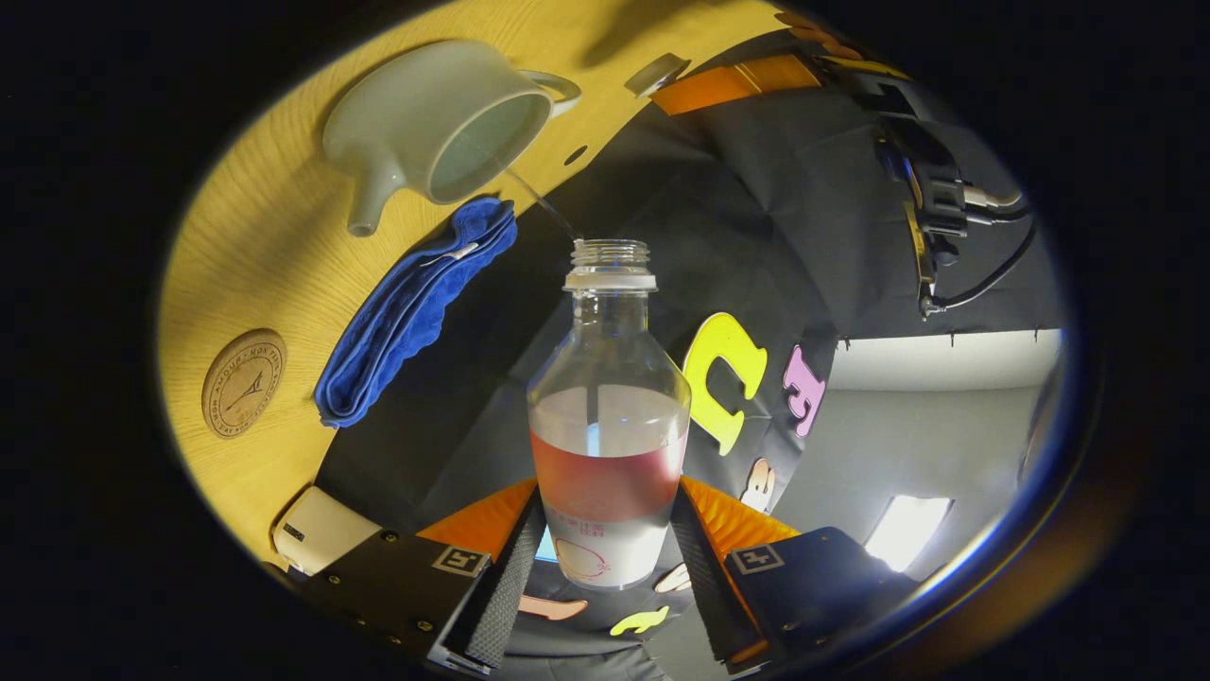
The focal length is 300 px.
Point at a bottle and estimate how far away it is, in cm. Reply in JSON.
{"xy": [607, 398], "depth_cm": 8.7}
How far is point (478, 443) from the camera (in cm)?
43.0
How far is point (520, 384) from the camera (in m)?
0.478
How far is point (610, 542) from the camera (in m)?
0.093
